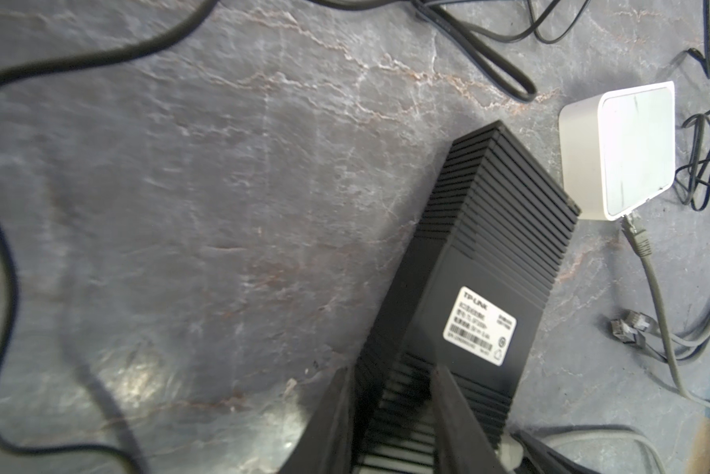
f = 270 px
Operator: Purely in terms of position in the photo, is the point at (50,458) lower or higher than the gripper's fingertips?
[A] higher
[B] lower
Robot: [B]
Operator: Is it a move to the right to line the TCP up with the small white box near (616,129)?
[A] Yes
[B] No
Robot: [A]
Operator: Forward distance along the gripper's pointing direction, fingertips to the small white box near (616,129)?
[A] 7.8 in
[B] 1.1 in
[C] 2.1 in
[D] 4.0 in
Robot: [D]
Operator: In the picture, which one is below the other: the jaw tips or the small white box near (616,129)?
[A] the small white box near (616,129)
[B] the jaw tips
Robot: [B]
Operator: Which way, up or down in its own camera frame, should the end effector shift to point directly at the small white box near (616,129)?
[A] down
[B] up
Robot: [B]
